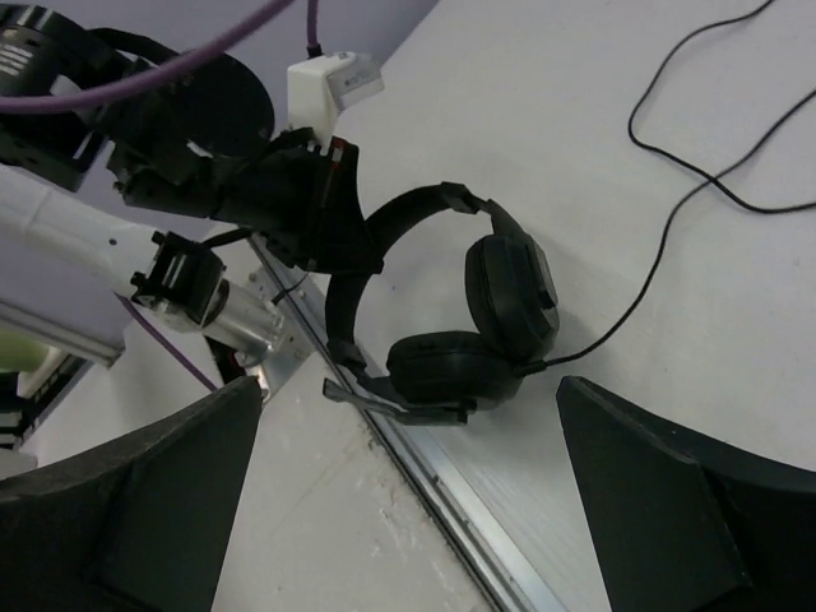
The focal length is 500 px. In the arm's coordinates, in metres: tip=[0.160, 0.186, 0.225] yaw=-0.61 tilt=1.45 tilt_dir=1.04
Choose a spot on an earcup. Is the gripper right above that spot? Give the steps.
Earcup: pixel (443, 366)
Where the gripper would land: (616, 517)
Error right in the picture: about -0.059 m
Error up in the picture: about 0.078 m
Picture right, in the arm's axes = (cos(yaw), sin(yaw)) = (cos(-0.61), sin(-0.61)) = (0.820, -0.573)
Picture up, in the arm's axes = (-sin(yaw), cos(yaw)) = (0.573, 0.820)
Move = error right * picture right + error up * picture up = -0.059 * (0.820, -0.573) + 0.078 * (0.573, 0.820) = (-0.004, 0.098) m
New position = tip + move = (0.160, 0.186) + (-0.004, 0.098) = (0.156, 0.284) m
Length of the move = sqrt((-0.004)^2 + 0.098^2) = 0.098 m
Lined up (within 0.02 m)? 0.098 >= 0.02, so no
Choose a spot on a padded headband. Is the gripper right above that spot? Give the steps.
Padded headband: pixel (409, 209)
Where the gripper would land: (616, 517)
Error right in the picture: about -0.086 m
Error up in the picture: about 0.230 m
Picture right, in the arm's axes = (cos(yaw), sin(yaw)) = (cos(-0.61), sin(-0.61)) = (0.820, -0.573)
Picture up, in the arm's axes = (-sin(yaw), cos(yaw)) = (0.573, 0.820)
Move = error right * picture right + error up * picture up = -0.086 * (0.820, -0.573) + 0.230 * (0.573, 0.820) = (0.061, 0.238) m
New position = tip + move = (0.160, 0.186) + (0.061, 0.238) = (0.221, 0.424) m
Length of the move = sqrt(0.061^2 + 0.238^2) = 0.246 m
Lined up (within 0.02 m)? 0.246 >= 0.02, so no
